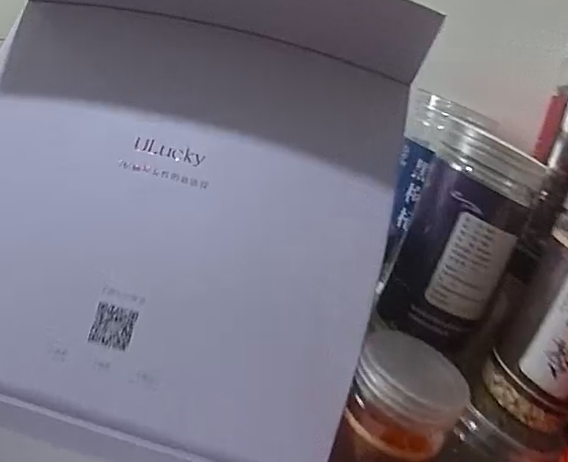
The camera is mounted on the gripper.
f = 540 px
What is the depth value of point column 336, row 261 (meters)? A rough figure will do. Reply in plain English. Point column 336, row 261 appears at a camera distance of 0.26 m.
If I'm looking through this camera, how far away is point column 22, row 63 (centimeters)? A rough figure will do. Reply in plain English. The camera sees point column 22, row 63 at a depth of 27 cm.
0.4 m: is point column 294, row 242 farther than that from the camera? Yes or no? No.
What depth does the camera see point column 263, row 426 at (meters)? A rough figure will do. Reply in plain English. Point column 263, row 426 sits 0.23 m from the camera.
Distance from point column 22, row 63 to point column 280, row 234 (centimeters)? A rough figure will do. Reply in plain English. Point column 22, row 63 lies at a distance from point column 280, row 234 of about 17 cm.
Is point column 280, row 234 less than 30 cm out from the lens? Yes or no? Yes.
